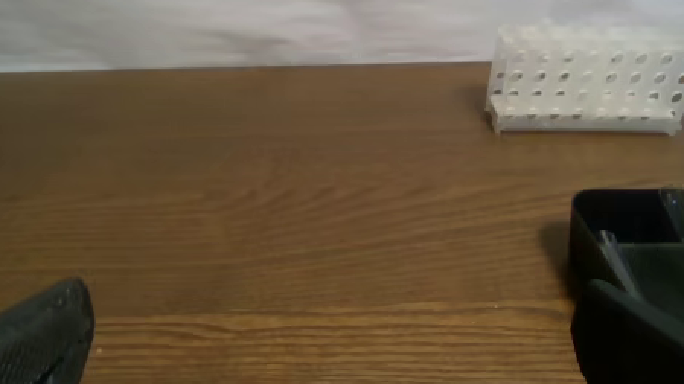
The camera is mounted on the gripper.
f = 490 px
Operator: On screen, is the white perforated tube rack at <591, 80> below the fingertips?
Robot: No.
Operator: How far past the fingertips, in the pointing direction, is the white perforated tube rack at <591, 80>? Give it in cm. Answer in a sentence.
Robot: For the fingertips to be even with the white perforated tube rack at <591, 80>, the arm must advance 36.7 cm.
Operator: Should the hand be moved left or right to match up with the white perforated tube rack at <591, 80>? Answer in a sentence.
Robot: Horizontally, the white perforated tube rack at <591, 80> is offset from the gripper to the right.
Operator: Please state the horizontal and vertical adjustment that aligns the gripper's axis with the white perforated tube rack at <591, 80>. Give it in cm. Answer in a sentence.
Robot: To center the white perforated tube rack at <591, 80> on the tool axis, the gripper moves 23.4 cm to the right and 8.9 cm down.
